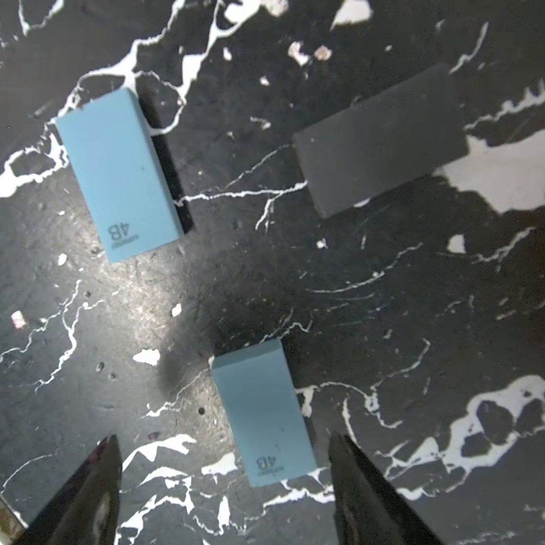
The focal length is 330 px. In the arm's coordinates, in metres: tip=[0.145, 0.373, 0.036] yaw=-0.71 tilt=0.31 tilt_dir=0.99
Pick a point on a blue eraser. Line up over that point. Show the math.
Blue eraser: at (106, 131)
Going straight down, the gripper lands at: (231, 417)
Gap right in the picture ~ -0.038 m
Gap up in the picture ~ 0.086 m
Picture right, in the arm's axes = (cos(yaw), sin(yaw)) = (cos(-0.71), sin(-0.71)) = (0.758, -0.652)
Picture up, in the arm's axes = (-sin(yaw), cos(yaw)) = (0.652, 0.758)
Move = gap right * picture right + gap up * picture up = -0.038 * (0.758, -0.652) + 0.086 * (0.652, 0.758) = (0.027, 0.090) m
New position = tip + move = (0.145, 0.373) + (0.027, 0.090) = (0.172, 0.463) m
Length of the move = sqrt(0.027**2 + 0.090**2) = 0.094 m
Lined up before the move (within 0.02 m)? 0.094 >= 0.02, so no
